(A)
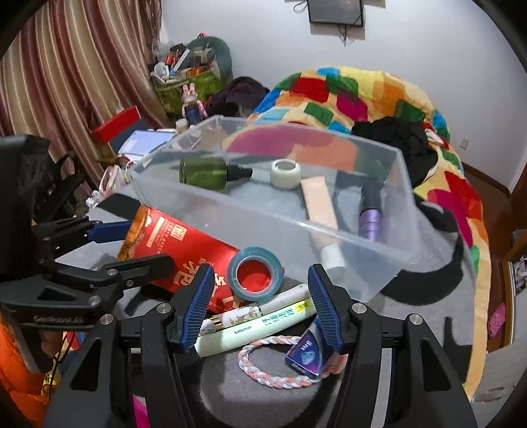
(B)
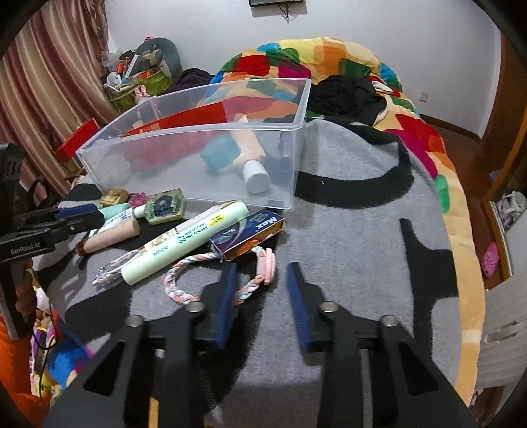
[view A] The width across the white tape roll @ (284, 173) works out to 3.8 cm.
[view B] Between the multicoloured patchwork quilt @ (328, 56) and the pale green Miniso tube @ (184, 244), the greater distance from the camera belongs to the multicoloured patchwork quilt.
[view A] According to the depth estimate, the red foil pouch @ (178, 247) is 14.7 cm from the camera.
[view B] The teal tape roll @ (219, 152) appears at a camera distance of 13.1 cm.
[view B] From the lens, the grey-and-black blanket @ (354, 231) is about 14.1 cm away.
